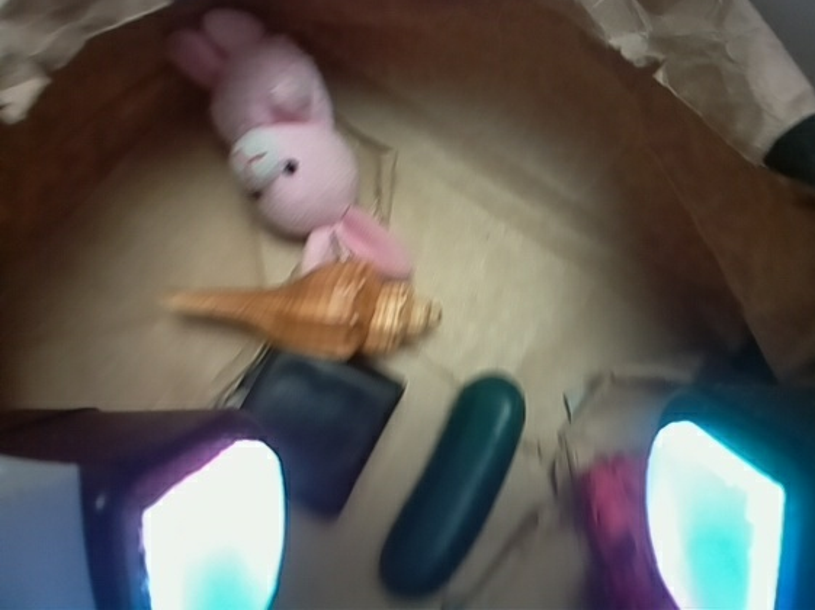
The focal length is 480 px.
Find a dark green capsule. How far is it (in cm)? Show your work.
Pixel: (452, 481)
Opposite edges: (423, 472), (492, 507)
Size in the image = sqrt((492 - 423)^2 + (507 - 472)^2) = 77 px
Actual size ≈ 2.4 cm
Depth = focal length * actual size / size in the image = 480 * 2.4 / 77 = 15.0 cm
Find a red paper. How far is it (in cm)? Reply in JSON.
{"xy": [606, 519], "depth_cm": 14.0}
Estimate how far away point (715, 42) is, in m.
0.114
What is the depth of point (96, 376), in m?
0.156
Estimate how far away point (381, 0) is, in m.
0.162
